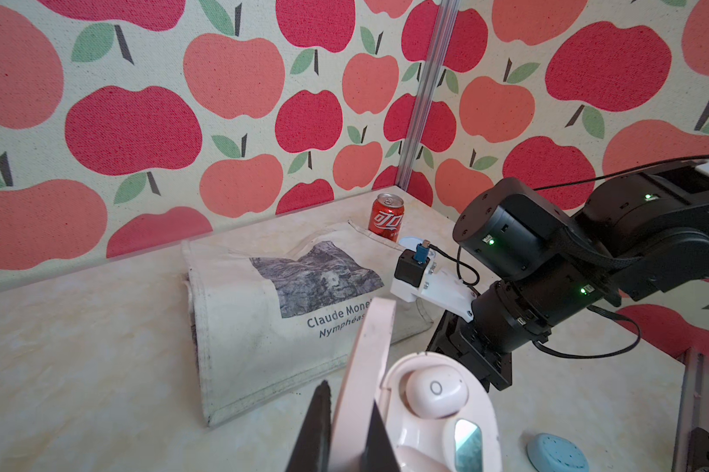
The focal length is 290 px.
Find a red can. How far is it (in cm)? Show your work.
Position in the image: (387, 209)
Edges: (381, 236), (391, 194)
Apparent size = sqrt((391 - 381)^2 + (236 - 194)^2) = 43 px
Actual size: about 8.2 cm
Distance = focal length * actual size / apparent size = 290 * 8.2 / 43 = 55.3 cm
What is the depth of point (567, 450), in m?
0.340
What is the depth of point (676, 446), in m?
0.397
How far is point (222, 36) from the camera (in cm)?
49.4
